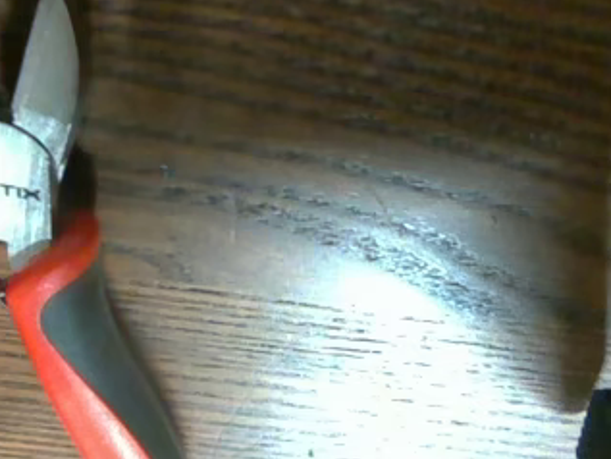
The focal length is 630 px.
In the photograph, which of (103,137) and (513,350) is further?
(513,350)

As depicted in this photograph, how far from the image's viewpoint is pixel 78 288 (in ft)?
0.26

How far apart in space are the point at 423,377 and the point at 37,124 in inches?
2.67

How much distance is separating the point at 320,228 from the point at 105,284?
0.03 metres

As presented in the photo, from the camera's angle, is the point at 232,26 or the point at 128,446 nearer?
the point at 232,26

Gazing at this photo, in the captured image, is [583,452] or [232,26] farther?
[583,452]

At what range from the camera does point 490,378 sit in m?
0.10

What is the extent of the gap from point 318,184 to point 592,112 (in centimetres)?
3.5

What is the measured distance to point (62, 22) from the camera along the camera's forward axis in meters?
0.07

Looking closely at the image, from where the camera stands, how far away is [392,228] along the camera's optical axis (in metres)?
0.09

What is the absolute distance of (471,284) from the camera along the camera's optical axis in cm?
9.1

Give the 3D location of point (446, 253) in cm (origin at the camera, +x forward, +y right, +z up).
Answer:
(8.8, 1.9, -0.3)

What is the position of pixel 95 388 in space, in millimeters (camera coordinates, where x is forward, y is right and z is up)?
(86, -29, -22)

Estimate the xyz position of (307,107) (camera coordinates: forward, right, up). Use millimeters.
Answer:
(74, 0, 15)

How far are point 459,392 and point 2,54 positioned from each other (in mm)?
82

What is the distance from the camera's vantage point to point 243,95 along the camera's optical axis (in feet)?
0.24

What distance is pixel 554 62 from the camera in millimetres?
73

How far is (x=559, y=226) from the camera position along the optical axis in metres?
0.09

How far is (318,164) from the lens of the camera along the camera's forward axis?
0.08 metres

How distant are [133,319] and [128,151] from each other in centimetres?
2.7

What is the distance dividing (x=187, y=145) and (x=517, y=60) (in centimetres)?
4.0
